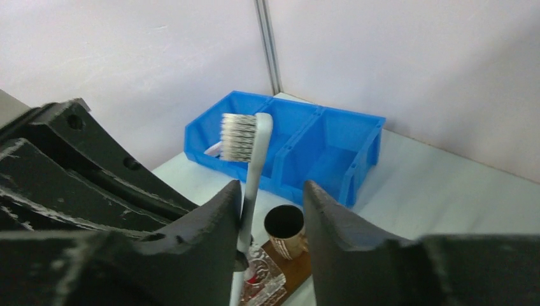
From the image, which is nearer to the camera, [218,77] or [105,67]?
[105,67]

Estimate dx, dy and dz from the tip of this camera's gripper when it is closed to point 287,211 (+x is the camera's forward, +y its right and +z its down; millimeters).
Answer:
(315, 27, 79)

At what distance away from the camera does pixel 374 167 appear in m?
0.64

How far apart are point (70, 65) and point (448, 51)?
2.713 feet

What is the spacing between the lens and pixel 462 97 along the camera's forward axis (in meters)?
0.59

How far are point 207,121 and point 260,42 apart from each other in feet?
1.20

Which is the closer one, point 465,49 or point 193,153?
point 465,49

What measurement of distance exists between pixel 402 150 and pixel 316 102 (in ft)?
1.23

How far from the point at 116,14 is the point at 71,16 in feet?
0.30

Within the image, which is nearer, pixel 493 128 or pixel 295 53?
pixel 493 128

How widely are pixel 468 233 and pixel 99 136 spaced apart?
1.868 ft

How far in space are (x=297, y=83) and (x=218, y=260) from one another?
93.7 centimetres

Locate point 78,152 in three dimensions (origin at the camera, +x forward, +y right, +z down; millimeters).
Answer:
(129, -92, -1)

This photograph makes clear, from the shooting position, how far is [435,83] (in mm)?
616

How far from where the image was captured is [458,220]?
0.50 metres

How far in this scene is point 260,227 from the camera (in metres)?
0.57

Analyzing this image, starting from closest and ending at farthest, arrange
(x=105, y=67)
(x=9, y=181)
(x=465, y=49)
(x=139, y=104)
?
(x=9, y=181) → (x=465, y=49) → (x=105, y=67) → (x=139, y=104)

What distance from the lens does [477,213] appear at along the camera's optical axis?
50.1 cm

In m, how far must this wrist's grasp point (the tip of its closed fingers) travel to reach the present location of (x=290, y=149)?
0.43

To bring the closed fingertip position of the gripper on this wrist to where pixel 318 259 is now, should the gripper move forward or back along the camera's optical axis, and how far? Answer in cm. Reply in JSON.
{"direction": "back", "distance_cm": 5.1}

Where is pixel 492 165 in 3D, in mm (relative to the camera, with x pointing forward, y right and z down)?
(612, 498, 25)

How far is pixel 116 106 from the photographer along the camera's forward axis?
71.5 cm

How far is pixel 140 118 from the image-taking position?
767 mm

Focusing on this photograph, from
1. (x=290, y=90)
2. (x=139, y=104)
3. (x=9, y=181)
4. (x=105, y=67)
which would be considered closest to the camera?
(x=9, y=181)

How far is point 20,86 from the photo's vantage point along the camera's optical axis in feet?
1.88

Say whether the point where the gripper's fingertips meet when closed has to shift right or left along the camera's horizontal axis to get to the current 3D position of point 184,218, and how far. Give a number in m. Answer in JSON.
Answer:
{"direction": "left", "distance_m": 0.029}

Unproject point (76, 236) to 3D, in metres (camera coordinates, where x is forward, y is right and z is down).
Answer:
(0.034, -0.025, 0.010)
